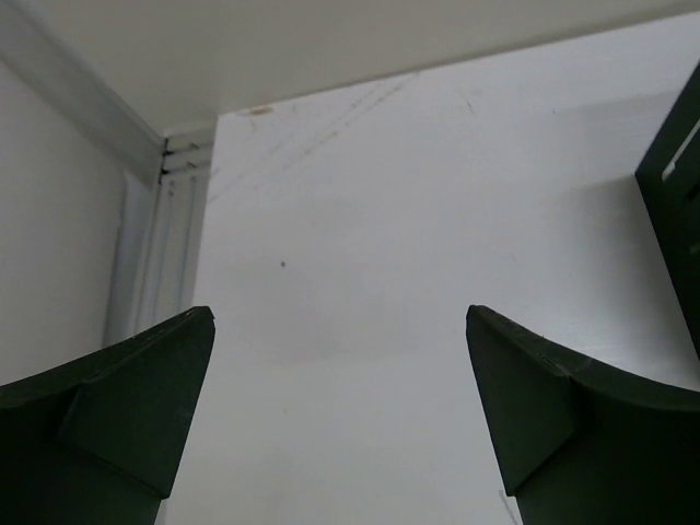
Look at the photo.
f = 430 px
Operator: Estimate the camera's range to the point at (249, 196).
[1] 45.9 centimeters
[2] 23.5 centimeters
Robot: [1] 45.9 centimeters
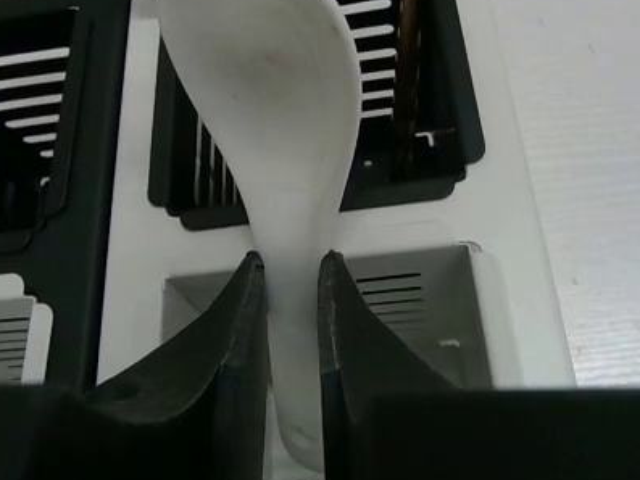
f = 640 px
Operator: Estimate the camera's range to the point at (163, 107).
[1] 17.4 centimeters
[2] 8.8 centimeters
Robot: [1] 17.4 centimeters
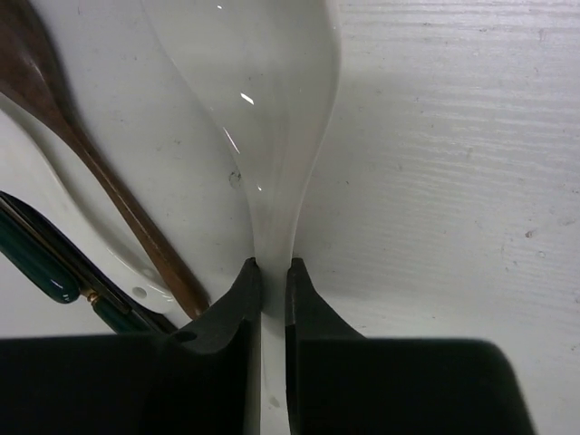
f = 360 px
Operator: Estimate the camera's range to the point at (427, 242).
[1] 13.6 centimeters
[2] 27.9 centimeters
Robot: [1] 13.6 centimeters
